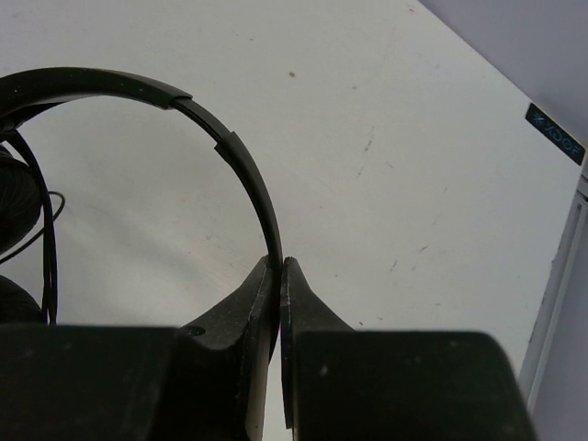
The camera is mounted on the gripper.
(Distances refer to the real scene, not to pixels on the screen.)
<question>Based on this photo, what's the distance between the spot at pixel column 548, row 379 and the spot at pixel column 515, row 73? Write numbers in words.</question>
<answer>Forty centimetres</answer>
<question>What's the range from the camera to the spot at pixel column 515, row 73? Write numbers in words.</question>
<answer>Forty-nine centimetres</answer>
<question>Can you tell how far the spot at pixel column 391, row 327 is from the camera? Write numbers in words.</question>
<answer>Thirty-six centimetres</answer>
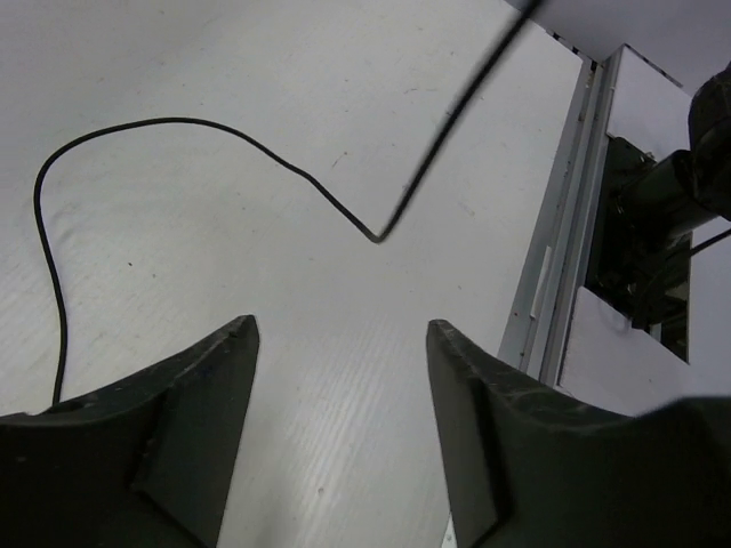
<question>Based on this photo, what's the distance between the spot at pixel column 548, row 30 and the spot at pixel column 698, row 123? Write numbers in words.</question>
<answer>Thirty centimetres</answer>
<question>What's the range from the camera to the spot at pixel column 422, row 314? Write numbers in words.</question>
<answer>Twenty-eight centimetres</answer>
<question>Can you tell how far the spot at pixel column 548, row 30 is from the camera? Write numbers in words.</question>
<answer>Fifty-five centimetres</answer>
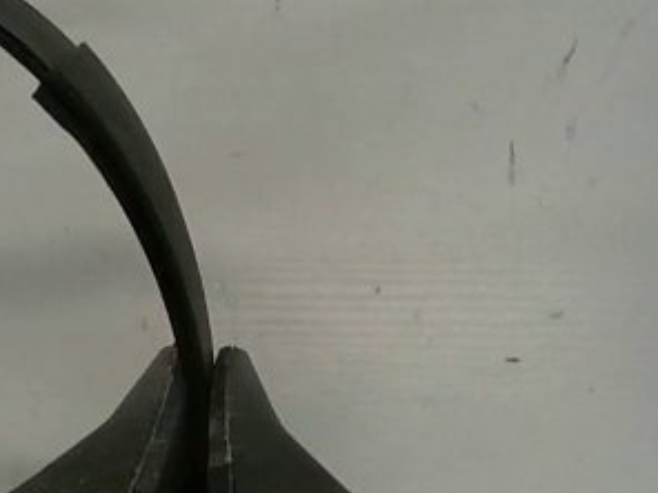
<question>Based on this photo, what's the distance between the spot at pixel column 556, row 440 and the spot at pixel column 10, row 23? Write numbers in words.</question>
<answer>Twenty-four centimetres</answer>
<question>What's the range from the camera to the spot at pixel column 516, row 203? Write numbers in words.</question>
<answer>Thirty-one centimetres</answer>
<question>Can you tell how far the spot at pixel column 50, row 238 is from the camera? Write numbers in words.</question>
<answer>Thirty centimetres</answer>
